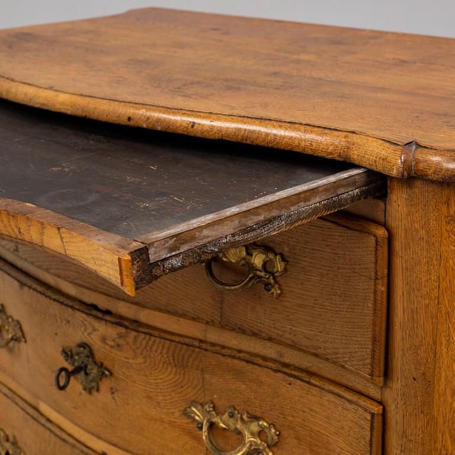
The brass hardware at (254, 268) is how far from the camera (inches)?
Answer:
Maybe 52.7 in.
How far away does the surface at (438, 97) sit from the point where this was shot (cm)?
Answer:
Estimated at 137.7 cm.
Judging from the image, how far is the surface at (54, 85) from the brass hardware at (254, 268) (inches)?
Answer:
roughly 13.8 in
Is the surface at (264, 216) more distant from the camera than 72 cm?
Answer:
Yes.
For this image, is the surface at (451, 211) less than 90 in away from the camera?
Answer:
Yes.
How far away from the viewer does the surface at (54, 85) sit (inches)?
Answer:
About 58.7 in from the camera.
